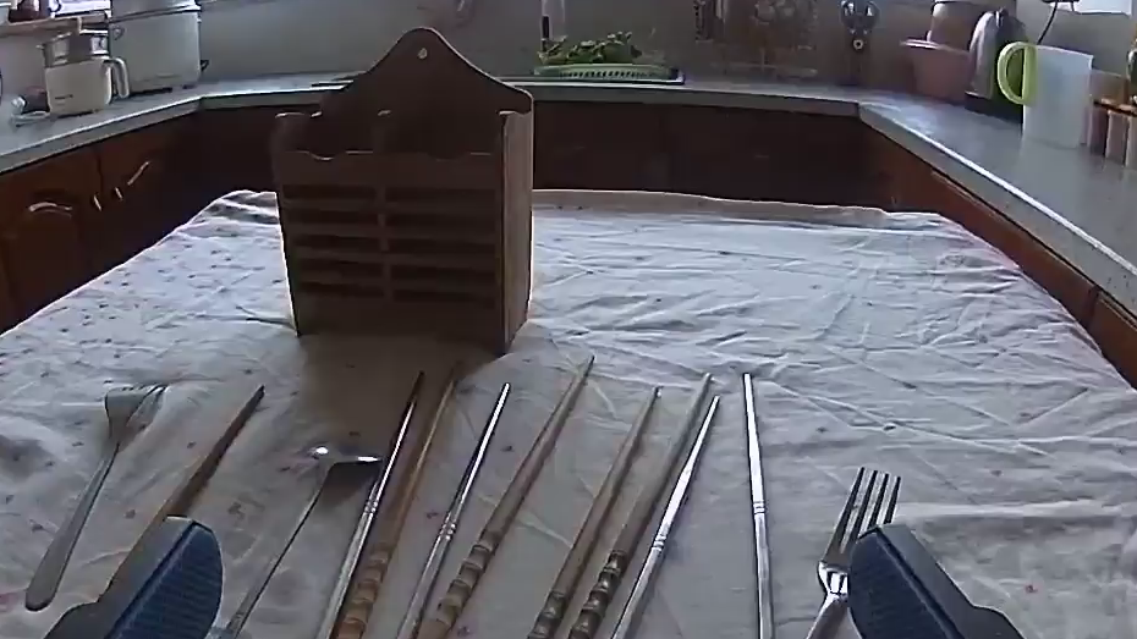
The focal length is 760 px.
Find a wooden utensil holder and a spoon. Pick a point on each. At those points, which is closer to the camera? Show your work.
Wooden utensil holder: pixel (408, 177), depth ≈ 41.6 cm
Spoon: pixel (131, 408), depth ≈ 35.3 cm
Comparison: 35.3 < 41.6
Closer: spoon
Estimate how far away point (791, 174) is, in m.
1.391
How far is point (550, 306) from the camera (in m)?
0.506
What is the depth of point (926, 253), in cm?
59.6
